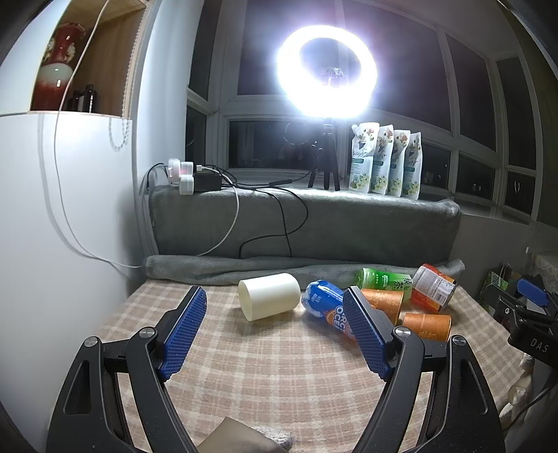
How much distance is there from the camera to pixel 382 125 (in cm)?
106.8

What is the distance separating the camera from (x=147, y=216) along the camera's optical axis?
1.550 feet

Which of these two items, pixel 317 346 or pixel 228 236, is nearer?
pixel 317 346

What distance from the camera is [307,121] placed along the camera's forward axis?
110.0 cm

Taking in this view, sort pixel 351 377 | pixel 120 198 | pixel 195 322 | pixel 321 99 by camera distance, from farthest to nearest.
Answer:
pixel 321 99 > pixel 120 198 > pixel 351 377 > pixel 195 322

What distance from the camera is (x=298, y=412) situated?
0.635 ft

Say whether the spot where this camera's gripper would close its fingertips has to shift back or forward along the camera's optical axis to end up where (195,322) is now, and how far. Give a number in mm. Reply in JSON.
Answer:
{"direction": "back", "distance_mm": 32}

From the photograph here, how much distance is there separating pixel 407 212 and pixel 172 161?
1.855ft

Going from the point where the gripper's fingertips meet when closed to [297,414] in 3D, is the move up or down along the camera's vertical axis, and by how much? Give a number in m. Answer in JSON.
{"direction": "down", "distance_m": 0.187}

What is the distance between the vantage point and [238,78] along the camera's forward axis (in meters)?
1.001

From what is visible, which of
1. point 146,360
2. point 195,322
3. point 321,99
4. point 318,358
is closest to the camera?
point 146,360

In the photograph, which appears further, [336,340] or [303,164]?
[303,164]

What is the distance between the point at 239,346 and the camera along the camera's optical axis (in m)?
0.303

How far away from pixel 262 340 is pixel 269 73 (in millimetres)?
1311

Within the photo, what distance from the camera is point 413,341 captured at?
65mm

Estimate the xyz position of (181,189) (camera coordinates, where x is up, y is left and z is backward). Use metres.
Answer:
(0.093, 0.205, -0.434)

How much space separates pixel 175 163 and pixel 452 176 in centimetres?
167.8

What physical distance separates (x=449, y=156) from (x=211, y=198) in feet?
5.316

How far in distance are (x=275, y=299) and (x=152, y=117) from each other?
1.893ft

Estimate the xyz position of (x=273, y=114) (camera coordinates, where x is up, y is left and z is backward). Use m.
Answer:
(0.658, 0.013, -1.083)

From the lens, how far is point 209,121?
1.049 meters

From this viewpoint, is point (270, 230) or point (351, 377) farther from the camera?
point (270, 230)

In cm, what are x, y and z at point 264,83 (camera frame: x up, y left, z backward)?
(86.8, 6.4, -103.6)

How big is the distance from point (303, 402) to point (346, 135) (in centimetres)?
124.4

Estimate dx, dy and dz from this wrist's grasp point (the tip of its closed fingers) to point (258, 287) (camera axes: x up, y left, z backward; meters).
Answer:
(-0.057, 0.028, -0.218)

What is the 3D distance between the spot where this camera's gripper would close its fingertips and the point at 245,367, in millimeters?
214

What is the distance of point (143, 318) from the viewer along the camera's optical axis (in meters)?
0.329
